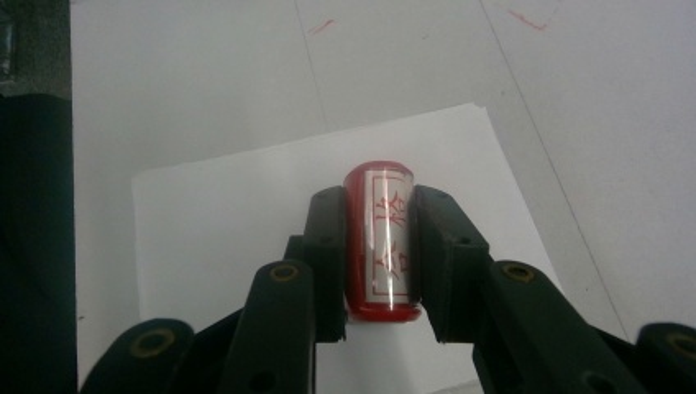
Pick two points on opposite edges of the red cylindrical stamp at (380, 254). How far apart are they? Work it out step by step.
True size ≈ 4.5 cm
Opposite edges: (376, 161), (384, 320)
Apparent size = sqrt((384 - 376)^2 + (320 - 161)^2) = 159 px
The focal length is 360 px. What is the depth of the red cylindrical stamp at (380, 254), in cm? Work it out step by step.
Depth = focal length * true size / apparent size = 360 * 4.5 / 159 = 10.2 cm
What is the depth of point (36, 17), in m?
0.982
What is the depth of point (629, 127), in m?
0.161
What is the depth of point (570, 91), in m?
0.166
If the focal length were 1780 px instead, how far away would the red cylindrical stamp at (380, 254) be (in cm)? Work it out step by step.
Depth = focal length * true size / apparent size = 1780 * 4.5 / 159 = 50.4 cm
